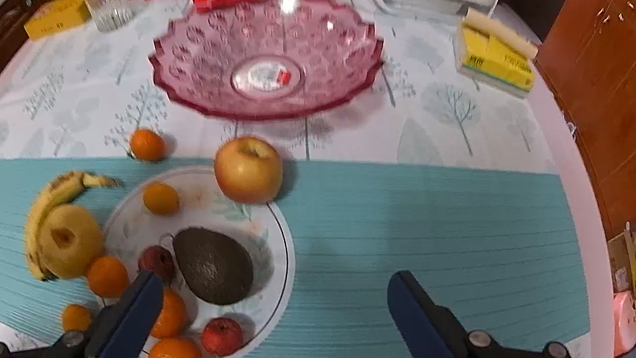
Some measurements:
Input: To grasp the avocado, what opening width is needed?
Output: I'd estimate 5.8 centimeters.
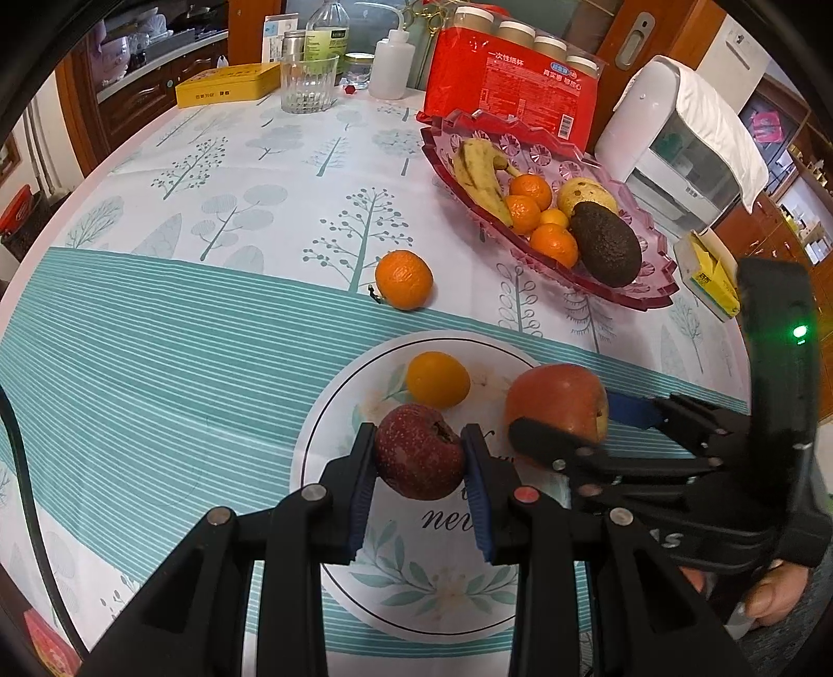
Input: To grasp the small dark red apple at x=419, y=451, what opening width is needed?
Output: I'd estimate 3.0 centimeters.
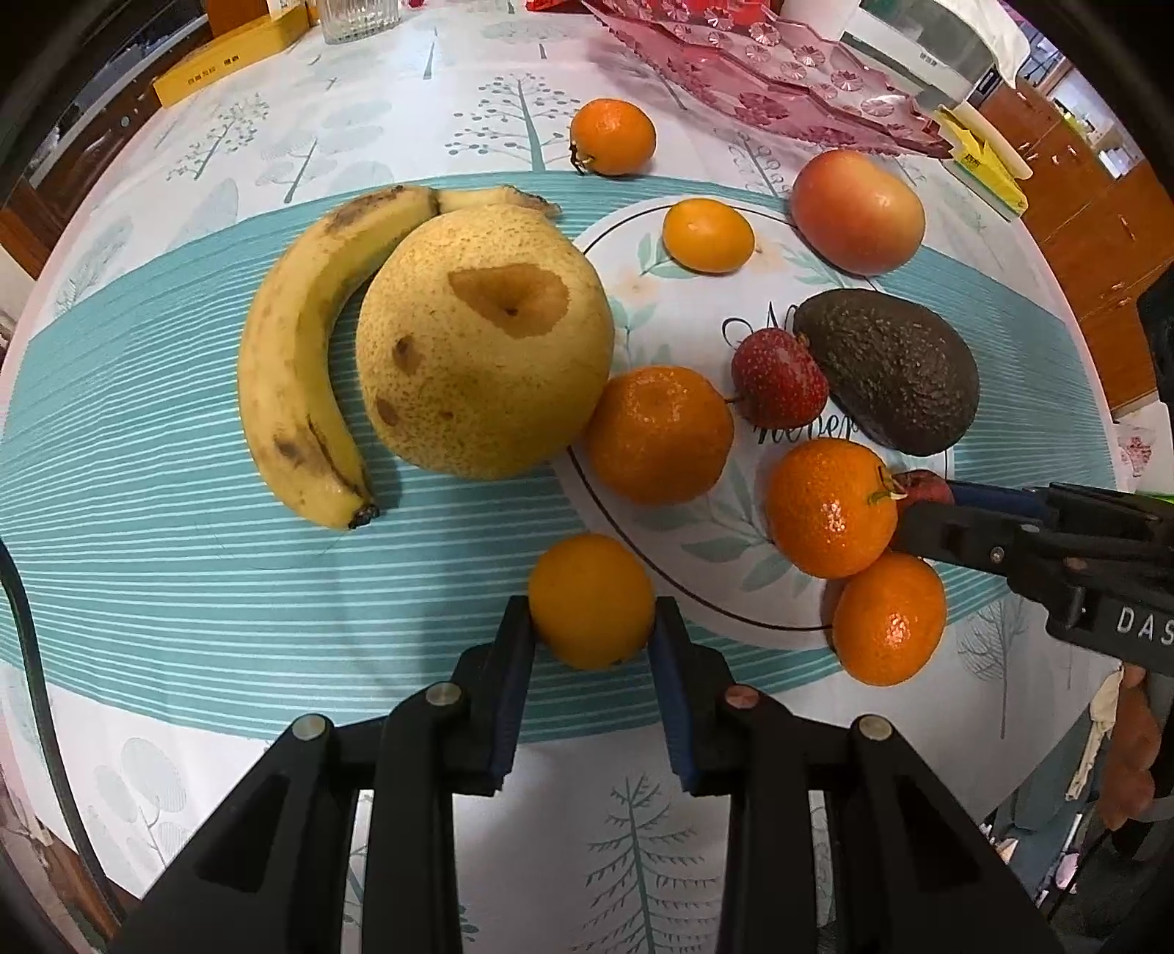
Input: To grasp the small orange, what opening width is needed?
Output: I'd estimate 3.1 centimeters.
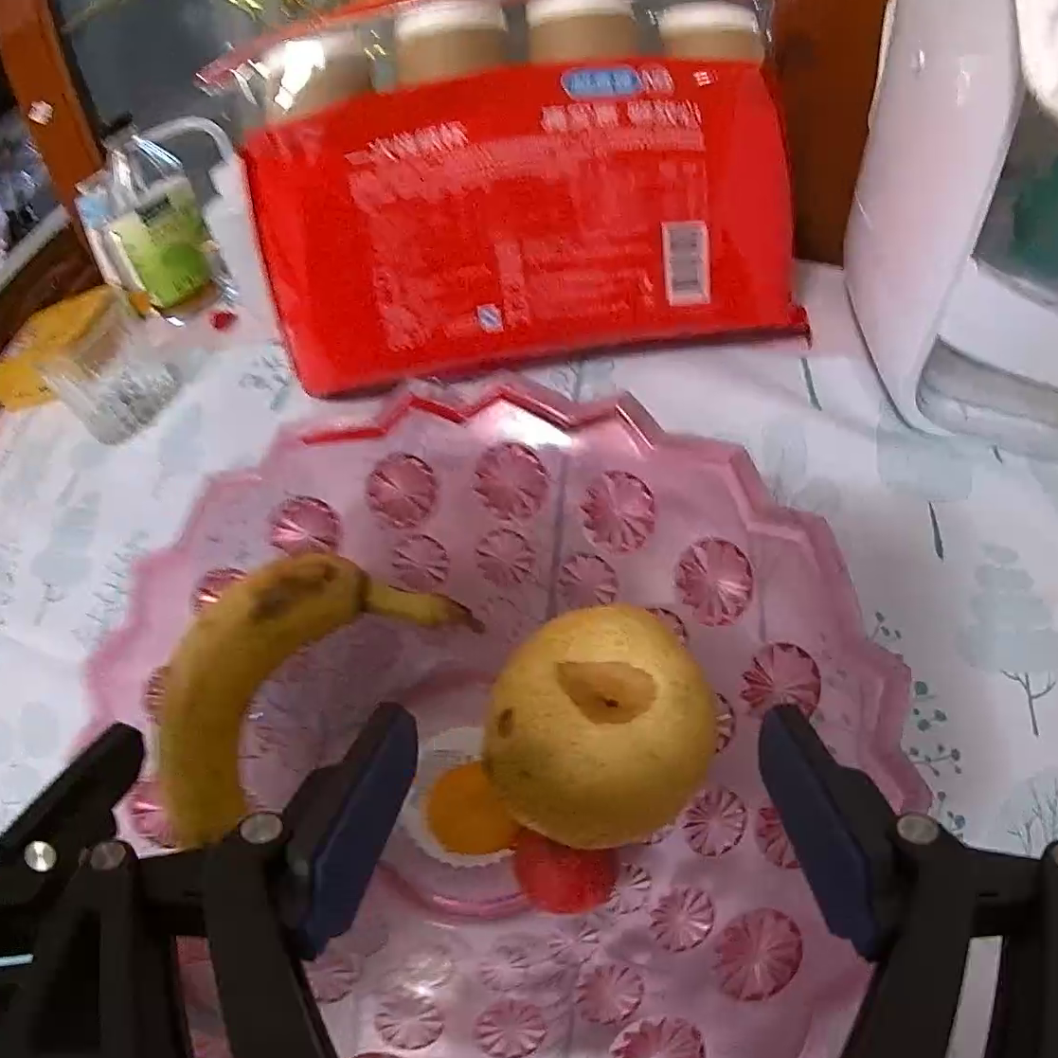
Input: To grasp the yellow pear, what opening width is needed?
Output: I'd estimate 6.6 centimeters.
